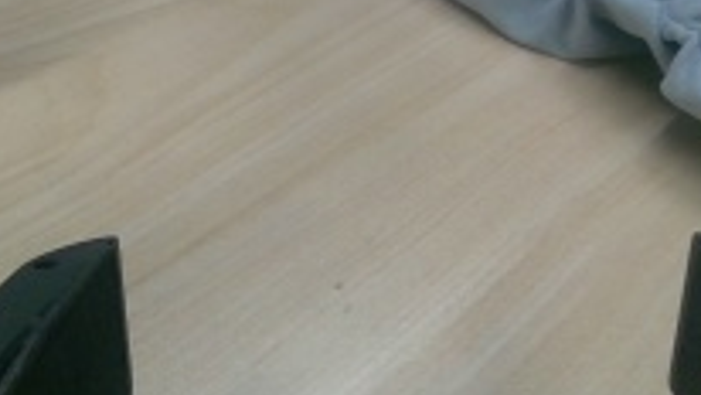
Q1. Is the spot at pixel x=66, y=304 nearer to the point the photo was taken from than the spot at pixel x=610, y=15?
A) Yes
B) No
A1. A) Yes

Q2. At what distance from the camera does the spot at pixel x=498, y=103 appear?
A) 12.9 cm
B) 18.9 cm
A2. B) 18.9 cm

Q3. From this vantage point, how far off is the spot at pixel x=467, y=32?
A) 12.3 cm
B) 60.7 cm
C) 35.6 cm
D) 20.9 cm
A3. D) 20.9 cm

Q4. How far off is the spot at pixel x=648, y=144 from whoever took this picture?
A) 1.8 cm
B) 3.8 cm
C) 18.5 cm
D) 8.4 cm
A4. C) 18.5 cm

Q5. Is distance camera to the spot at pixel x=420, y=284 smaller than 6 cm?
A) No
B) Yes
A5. A) No

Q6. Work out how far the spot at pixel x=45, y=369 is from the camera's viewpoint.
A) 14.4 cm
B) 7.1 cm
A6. B) 7.1 cm

